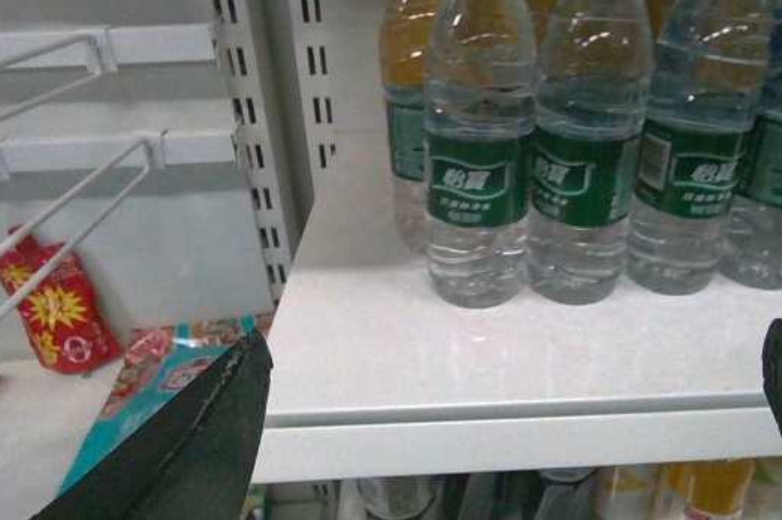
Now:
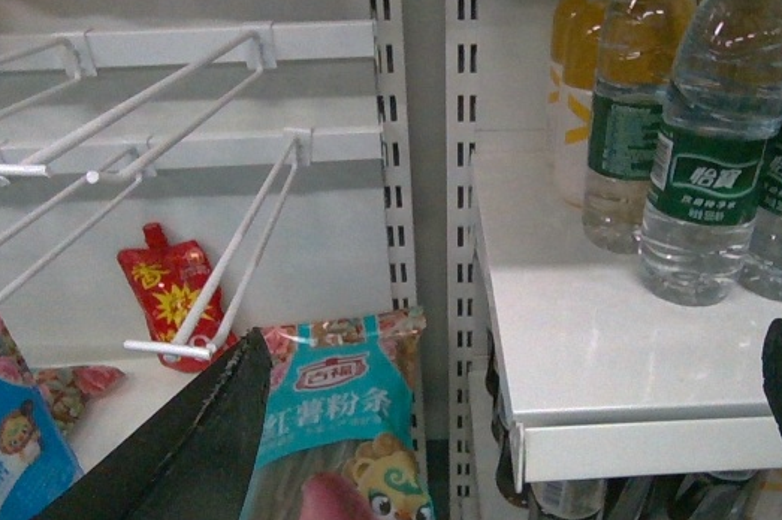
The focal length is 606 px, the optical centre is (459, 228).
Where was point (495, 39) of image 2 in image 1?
[342, 41]
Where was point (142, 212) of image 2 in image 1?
[9, 215]
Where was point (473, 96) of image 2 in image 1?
[327, 98]
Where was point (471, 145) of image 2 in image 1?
[332, 147]
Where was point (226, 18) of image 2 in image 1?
[65, 22]
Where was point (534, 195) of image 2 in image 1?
[373, 196]
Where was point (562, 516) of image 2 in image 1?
[383, 517]
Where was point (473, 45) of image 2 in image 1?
[321, 47]
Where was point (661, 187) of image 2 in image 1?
[427, 189]
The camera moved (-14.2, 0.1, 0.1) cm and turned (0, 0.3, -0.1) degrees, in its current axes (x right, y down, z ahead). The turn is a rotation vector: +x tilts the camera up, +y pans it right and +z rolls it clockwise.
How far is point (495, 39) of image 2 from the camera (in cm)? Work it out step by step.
Same point in image 1: (342, 41)
Lens distortion: small
With the camera's turn undone = (342, 41) rotated by (0, -0.3, 0.1) degrees = (339, 41)
Disparity in x = 339 - 495 = -156 px
Pixels from centre = 339 - 459 = -120 px
Depth = (focal length * move right - pixels from centre * move ahead) / disparity = (606 * (-14.2) - (-120) * 0.1) / (-156) = (-8605.2 - (-12)) / (-156) = -8593.2 / (-156) = 55.1 cm
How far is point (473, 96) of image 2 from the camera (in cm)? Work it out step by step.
Same point in image 1: (327, 98)
Lens distortion: small
With the camera's turn undone = (327, 98) rotated by (0, -0.3, 0.1) degrees = (324, 98)
Disparity in x = 324 - 473 = -149 px
Pixels from centre = 324 - 459 = -135 px
Depth = (focal length * move right - pixels from centre * move ahead) / disparity = (606 * (-14.2) - (-135) * 0.1) / (-149) = (-8605.2 - (-13.5)) / (-149) = -8591.7 / (-149) = 57.7 cm
